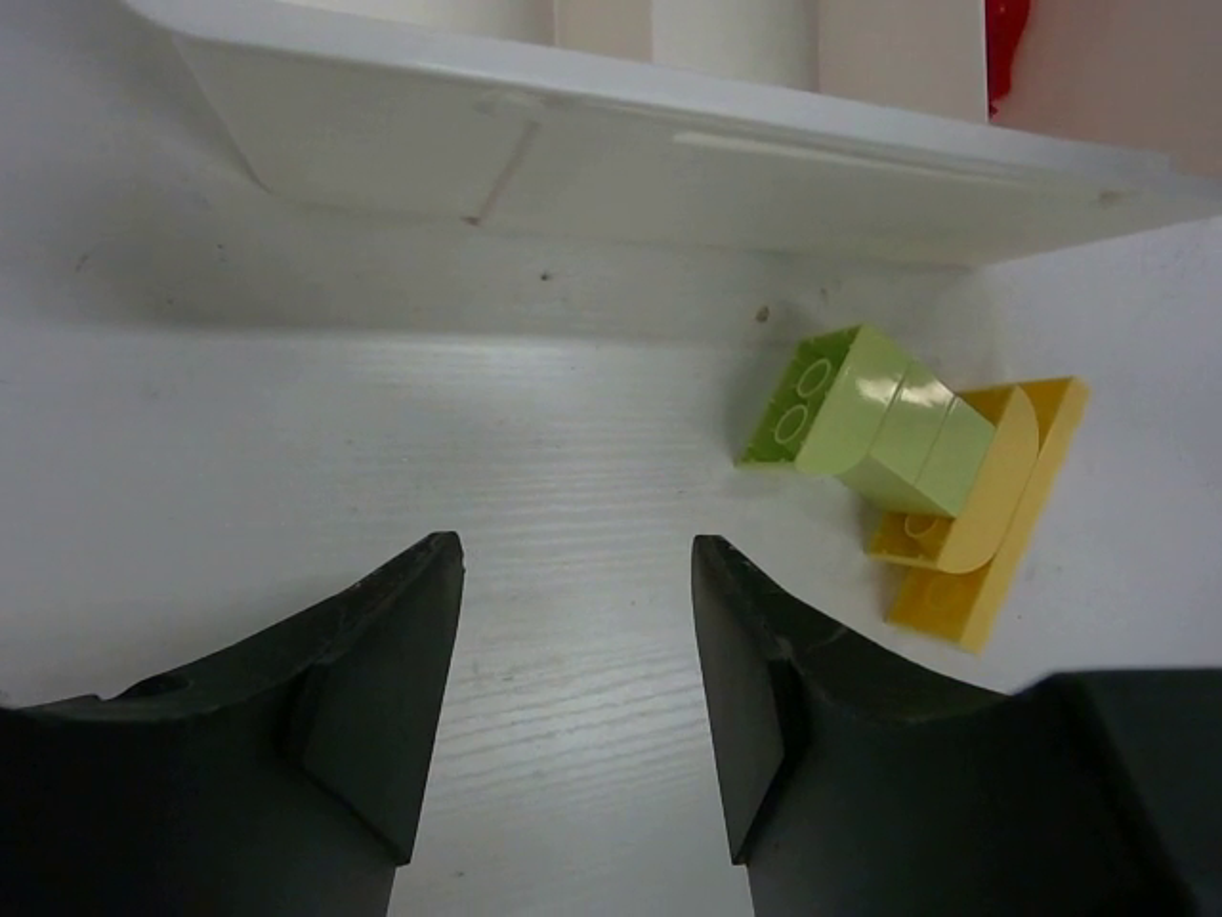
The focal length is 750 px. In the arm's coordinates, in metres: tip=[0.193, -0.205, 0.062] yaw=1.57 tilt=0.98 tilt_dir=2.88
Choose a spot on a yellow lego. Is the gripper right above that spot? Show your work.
Yellow lego: pixel (948, 606)
Where the gripper would land: (518, 538)
Gap right in the picture ≈ 0.130 m
Gap up in the picture ≈ -0.024 m
Picture right, in the arm's axes = (cos(yaw), sin(yaw)) = (cos(1.57), sin(1.57)) = (0.001, 1.000)
Picture up, in the arm's axes = (-sin(yaw), cos(yaw)) = (-1.000, 0.001)
Move = gap right × picture right + gap up × picture up = 0.130 × (0.001, 1.000) + (-0.024) × (-1.000, 0.001) = (0.024, 0.130) m
New position = tip + move = (0.193, -0.205) + (0.024, 0.130) = (0.217, -0.075) m
Distance to move = √(0.024² + 0.130²) = 0.132 m
Lined up (within 0.02 m)? 0.132 ≥ 0.02, so no
